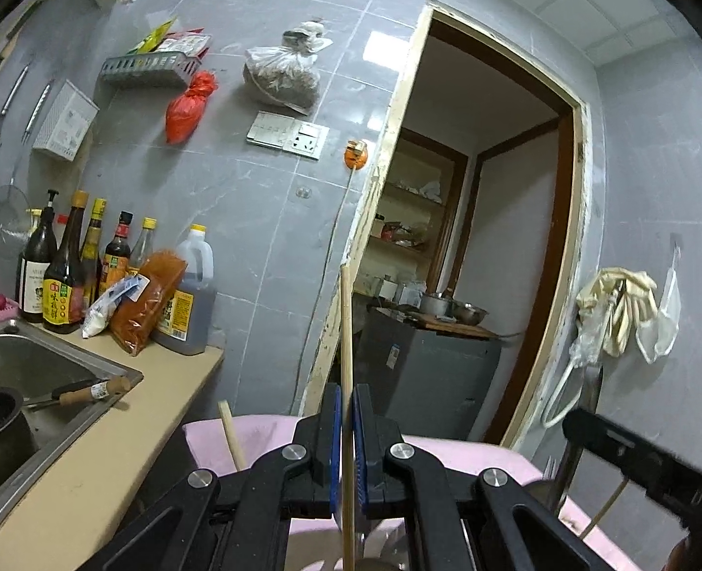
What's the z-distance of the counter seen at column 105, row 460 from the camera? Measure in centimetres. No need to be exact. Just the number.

18

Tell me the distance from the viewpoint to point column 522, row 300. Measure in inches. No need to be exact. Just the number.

48

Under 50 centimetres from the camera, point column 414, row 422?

no

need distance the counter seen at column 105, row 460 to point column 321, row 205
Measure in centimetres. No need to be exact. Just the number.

60

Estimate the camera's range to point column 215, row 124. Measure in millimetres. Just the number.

585

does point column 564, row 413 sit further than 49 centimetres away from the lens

yes

